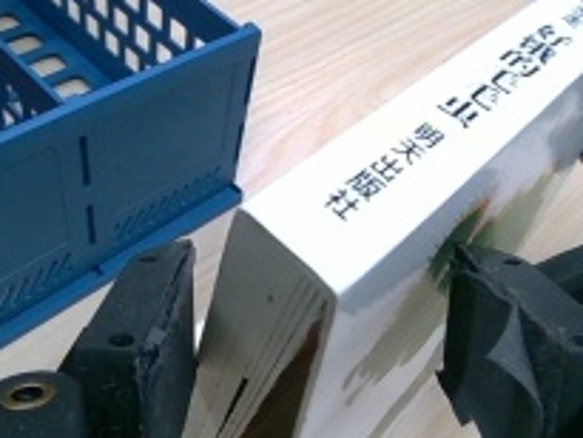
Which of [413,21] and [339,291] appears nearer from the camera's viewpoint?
[339,291]

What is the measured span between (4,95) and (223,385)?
194mm

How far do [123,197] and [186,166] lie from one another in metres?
0.034

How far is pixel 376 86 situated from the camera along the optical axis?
15.75 inches

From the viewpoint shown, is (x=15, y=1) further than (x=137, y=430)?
Yes

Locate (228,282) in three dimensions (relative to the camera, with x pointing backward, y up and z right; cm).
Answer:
(-9.5, -1.0, -1.0)

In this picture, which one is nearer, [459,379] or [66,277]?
[459,379]

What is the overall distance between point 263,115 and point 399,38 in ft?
0.450

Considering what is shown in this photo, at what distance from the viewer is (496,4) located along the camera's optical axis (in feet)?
1.635

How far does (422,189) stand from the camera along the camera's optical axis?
0.101m

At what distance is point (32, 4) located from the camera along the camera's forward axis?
37.4 centimetres

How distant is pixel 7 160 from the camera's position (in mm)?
191

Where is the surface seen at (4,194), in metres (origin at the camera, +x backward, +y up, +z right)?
(-0.199, 0.008, -0.094)

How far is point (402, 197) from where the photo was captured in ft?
0.328

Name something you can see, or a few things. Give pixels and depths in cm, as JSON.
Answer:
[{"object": "book", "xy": [464, 103], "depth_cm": 11.1}]

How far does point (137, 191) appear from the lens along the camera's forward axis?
0.841ft

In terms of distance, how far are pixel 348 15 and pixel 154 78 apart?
262mm

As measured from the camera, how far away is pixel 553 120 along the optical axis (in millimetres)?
134
